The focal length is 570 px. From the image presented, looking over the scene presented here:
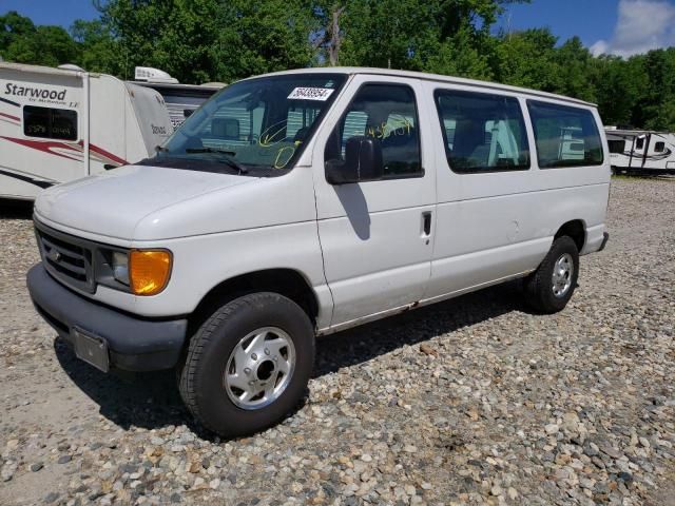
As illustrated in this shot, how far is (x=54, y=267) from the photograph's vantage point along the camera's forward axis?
3514 millimetres

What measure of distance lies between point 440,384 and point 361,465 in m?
1.25

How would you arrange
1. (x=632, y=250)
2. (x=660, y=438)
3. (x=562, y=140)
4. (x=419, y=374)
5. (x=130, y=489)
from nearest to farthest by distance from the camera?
1. (x=130, y=489)
2. (x=660, y=438)
3. (x=419, y=374)
4. (x=562, y=140)
5. (x=632, y=250)

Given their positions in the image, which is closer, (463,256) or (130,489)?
(130,489)

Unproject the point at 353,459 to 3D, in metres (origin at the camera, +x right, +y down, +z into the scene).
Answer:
(0.10, 1.20, 3.32)

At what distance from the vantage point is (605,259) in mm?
9086

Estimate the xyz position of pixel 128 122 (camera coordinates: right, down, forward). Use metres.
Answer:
(-3.69, -2.30, 10.03)

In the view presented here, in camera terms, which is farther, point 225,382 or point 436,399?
point 436,399

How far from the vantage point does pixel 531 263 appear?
545cm

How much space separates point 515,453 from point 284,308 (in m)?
1.66

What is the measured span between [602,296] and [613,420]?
325 centimetres

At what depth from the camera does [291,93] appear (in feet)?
12.7

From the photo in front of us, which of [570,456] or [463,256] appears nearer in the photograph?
[570,456]

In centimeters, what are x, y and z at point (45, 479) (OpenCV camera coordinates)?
(-155, 120, 302)

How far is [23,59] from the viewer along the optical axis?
45344 mm

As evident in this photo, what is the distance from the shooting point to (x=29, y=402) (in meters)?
3.78

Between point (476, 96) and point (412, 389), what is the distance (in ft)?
7.95

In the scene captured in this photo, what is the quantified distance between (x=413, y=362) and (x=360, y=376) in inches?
21.7

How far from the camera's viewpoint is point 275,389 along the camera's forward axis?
3.53 metres

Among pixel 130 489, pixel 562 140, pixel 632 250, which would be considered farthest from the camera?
pixel 632 250

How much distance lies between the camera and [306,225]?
11.3 ft

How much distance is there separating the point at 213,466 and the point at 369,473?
34.5 inches

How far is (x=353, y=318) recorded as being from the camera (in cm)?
393
